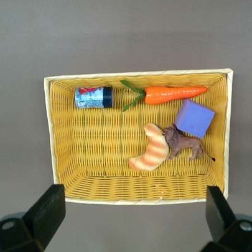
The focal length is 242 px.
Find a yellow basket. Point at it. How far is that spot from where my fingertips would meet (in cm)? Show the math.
Where the fingertips would meet: at (138, 191), depth ≈ 16.4 cm
Yellow basket: at (140, 198), depth ≈ 53.8 cm
Forward = object depth - fingertip depth = 53.8 - 16.4 = 37.4 cm
Right of the fingertips ≈ -1.8 cm
Down from the fingertips ≈ 15.3 cm
Straight-line distance = sqrt(forward^2 + right^2 + down^2) = sqrt(37.4^2 + (-1.8)^2 + 15.3^2) = 40.4 cm
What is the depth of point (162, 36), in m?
0.543
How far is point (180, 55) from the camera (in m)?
0.548
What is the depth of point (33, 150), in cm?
58.6
